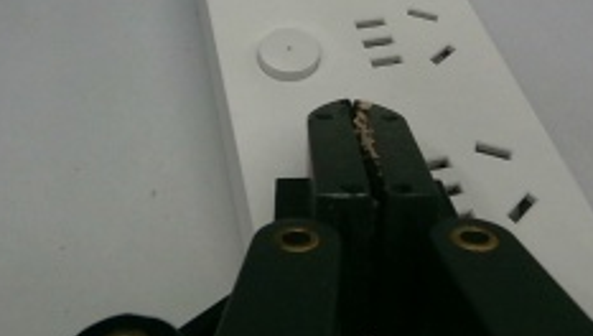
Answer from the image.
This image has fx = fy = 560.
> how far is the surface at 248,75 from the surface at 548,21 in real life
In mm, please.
113 millimetres
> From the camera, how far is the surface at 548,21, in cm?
18.0 centimetres
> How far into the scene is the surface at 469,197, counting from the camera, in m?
0.110 metres
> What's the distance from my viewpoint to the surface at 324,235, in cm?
7.1 centimetres
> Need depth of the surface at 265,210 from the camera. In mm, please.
91 millimetres
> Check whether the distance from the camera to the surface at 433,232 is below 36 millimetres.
No
